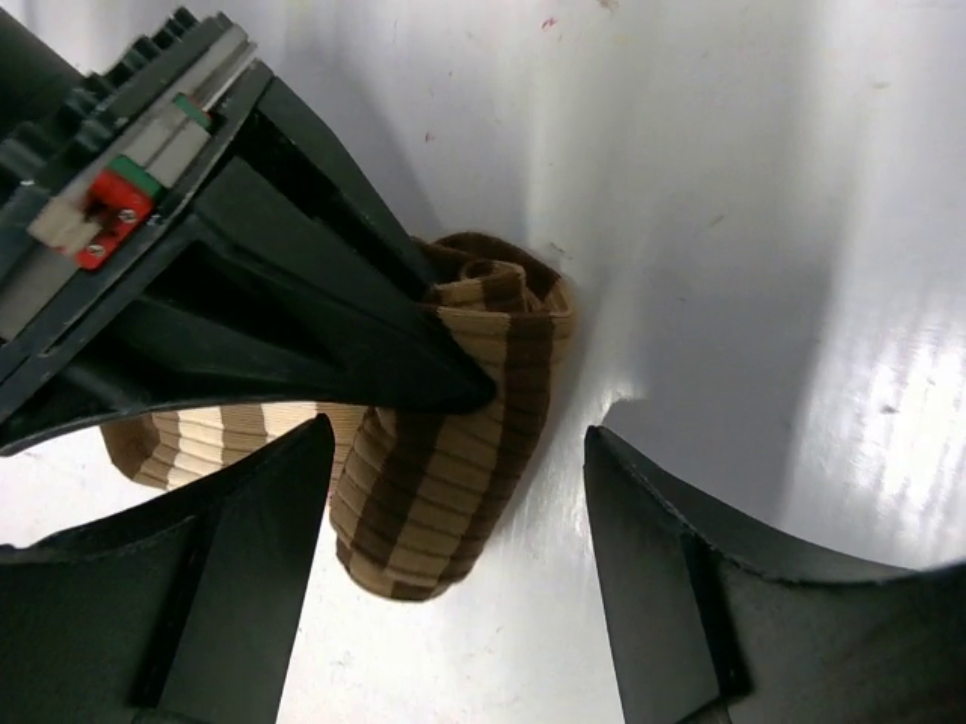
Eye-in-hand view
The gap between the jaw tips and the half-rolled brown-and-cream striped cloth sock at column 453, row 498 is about 1.6 cm.
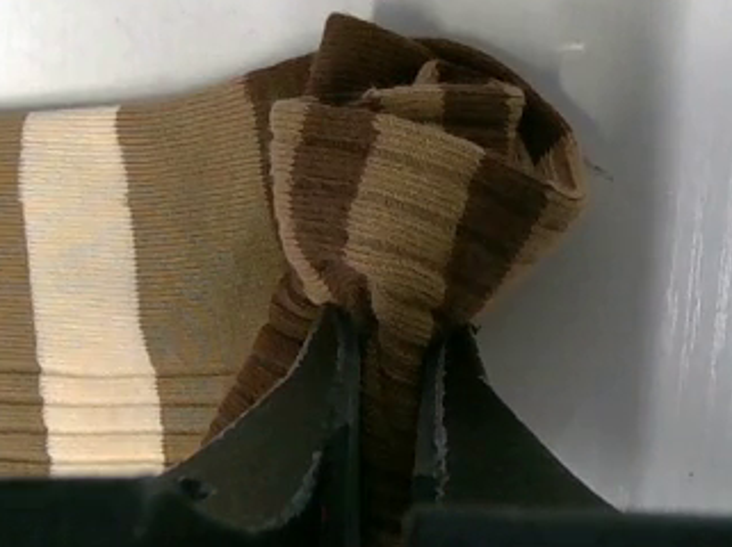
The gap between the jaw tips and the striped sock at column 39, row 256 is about 7.8 cm.
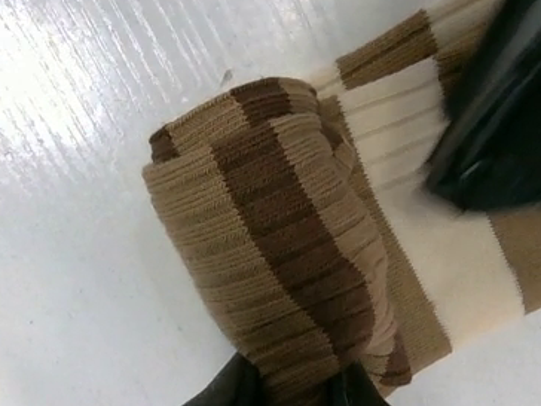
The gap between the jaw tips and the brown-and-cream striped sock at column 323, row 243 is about 4.1 cm.
